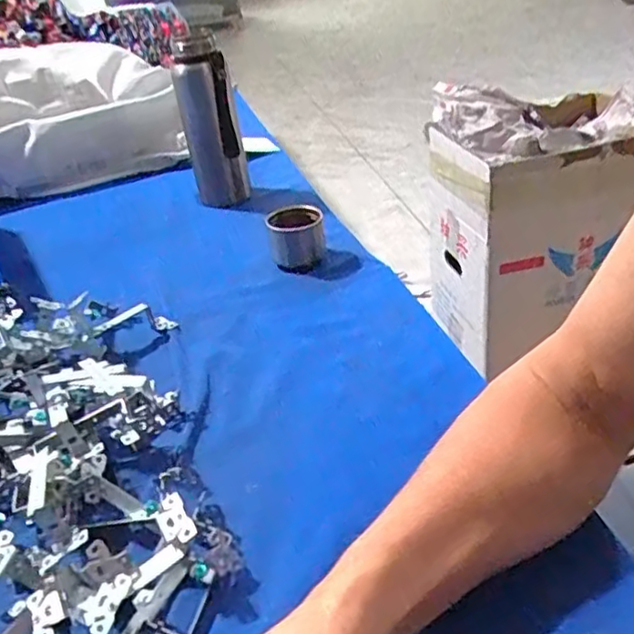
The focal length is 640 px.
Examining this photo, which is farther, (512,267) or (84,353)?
(512,267)

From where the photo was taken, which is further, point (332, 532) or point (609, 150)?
point (609, 150)

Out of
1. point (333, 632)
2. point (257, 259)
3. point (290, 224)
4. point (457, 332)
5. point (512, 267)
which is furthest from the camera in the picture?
point (457, 332)

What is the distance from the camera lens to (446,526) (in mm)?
348

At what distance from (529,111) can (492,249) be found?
33.8 centimetres

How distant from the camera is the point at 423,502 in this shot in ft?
1.16

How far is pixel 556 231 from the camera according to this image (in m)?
1.13

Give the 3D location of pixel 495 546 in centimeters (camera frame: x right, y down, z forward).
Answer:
(10.1, 12.9, 36.3)

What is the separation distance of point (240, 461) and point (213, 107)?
1.767 ft

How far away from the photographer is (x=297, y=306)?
64.9 cm

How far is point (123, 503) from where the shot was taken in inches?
17.54

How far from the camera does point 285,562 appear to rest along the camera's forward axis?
1.353ft

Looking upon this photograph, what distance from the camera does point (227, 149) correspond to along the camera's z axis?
910 millimetres

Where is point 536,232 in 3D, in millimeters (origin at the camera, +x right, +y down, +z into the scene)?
(384, -147, 1123)

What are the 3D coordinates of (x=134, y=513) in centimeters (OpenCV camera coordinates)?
(-12.5, 13.4, 44.0)

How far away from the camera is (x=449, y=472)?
0.37 m

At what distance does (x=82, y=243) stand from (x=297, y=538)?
59.8 cm

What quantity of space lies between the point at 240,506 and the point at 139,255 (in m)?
0.50

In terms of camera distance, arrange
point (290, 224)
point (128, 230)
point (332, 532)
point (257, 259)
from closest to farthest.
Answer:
point (332, 532) → point (290, 224) → point (257, 259) → point (128, 230)

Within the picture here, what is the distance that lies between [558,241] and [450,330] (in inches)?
12.63

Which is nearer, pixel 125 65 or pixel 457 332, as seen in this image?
pixel 125 65

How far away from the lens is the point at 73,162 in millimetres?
1004

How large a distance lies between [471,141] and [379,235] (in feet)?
2.68
